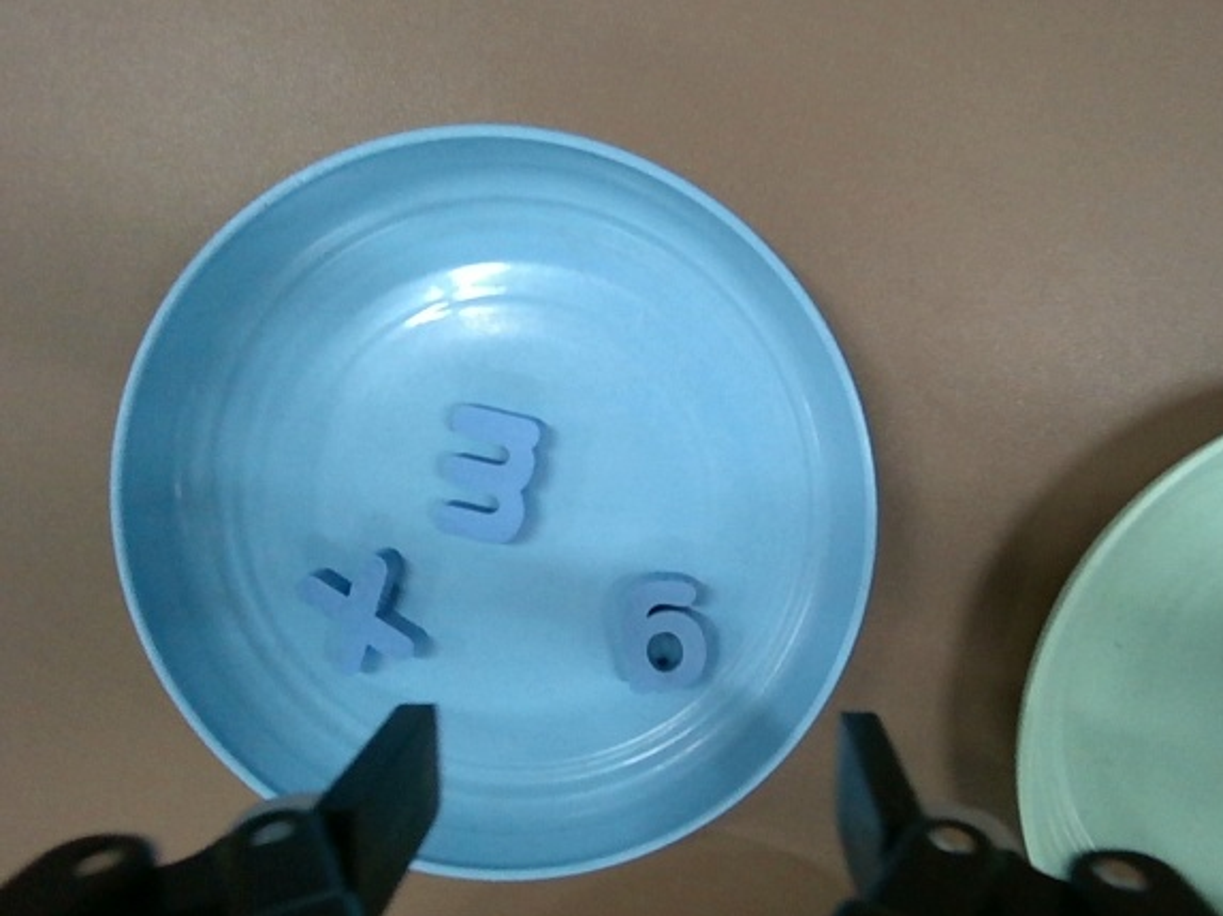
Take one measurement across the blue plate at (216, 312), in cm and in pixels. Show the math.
Real size ≈ 19.3 cm
Edges: (147, 331), (844, 665)
Apparent size = √((844 − 147)² + (665 − 331)²) = 773 px
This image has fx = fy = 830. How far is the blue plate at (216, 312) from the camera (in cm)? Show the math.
Distance from the camera = focal length × real size ÷ apparent size = 830 × 19.3 ÷ 773 = 20.7 cm
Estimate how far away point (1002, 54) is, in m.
0.226
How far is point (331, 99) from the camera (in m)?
0.230
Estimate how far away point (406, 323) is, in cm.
22.7
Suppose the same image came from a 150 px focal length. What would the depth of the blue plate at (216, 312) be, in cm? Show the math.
Distance from the camera = focal length × real size ÷ apparent size = 150 × 19.3 ÷ 773 = 3.7 cm
